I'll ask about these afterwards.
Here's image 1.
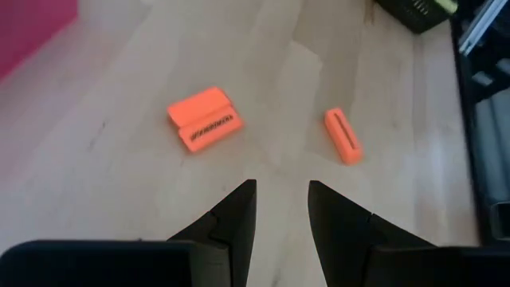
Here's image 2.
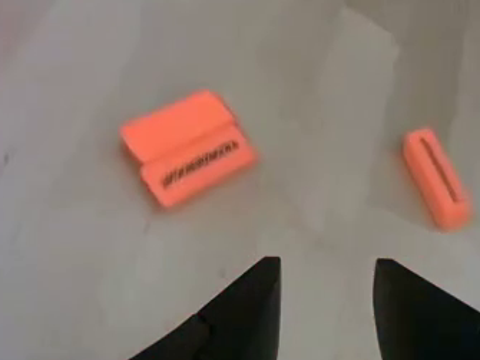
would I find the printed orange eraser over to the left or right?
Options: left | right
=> right
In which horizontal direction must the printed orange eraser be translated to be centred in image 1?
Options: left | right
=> left
